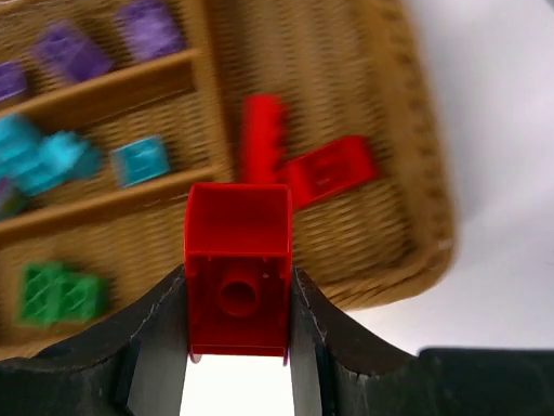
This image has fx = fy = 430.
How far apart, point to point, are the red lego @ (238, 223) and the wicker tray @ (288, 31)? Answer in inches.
9.6in
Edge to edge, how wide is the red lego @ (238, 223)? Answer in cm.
Somewhere near 3.2cm.
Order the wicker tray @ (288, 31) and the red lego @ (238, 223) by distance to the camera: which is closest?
The red lego, I think.
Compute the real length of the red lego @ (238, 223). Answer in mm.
55mm.
